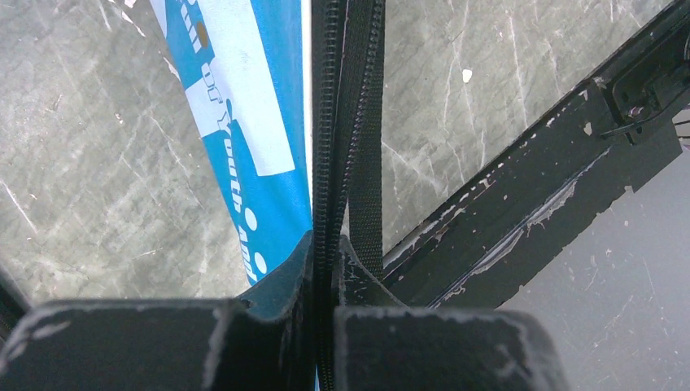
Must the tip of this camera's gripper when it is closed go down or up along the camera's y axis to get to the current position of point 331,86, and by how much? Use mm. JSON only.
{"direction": "up", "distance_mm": 49}

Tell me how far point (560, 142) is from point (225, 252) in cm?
30.4

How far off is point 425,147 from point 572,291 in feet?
0.731

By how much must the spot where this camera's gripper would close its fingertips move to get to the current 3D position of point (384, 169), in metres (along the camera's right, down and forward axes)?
(0.038, -0.040, 0.134)

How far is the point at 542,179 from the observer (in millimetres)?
319

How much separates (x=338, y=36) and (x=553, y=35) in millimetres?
279

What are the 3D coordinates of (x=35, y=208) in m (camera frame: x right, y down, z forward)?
(-0.206, 0.007, 0.231)

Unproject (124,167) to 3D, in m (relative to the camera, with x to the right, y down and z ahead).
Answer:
(-0.151, -0.021, 0.239)

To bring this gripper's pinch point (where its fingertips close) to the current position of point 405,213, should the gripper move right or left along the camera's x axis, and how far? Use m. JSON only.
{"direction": "right", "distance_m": 0.058}

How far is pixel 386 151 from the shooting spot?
0.280m

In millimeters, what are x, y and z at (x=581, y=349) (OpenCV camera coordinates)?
(255, 163, 374)

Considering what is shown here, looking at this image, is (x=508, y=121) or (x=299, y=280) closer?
(x=299, y=280)

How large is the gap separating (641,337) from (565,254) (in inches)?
6.59

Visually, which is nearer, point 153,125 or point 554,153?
point 153,125

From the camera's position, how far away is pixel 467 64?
11.07 inches

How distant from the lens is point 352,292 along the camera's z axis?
0.277ft

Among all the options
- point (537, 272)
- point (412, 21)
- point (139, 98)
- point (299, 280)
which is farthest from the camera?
point (537, 272)

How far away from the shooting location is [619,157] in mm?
331

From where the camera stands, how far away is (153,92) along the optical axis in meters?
0.234

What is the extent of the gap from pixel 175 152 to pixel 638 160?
1.358 ft

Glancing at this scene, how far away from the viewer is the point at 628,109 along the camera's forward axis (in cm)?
31.5

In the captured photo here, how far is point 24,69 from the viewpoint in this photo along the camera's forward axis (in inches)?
8.46

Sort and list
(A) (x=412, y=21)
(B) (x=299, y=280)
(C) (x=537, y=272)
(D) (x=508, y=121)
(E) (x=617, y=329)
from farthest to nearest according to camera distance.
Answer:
(E) (x=617, y=329), (C) (x=537, y=272), (D) (x=508, y=121), (A) (x=412, y=21), (B) (x=299, y=280)

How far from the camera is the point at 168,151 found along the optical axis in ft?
0.799

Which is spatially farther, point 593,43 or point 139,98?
point 593,43

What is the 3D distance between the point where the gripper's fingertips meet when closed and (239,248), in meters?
0.142

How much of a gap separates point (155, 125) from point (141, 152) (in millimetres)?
21
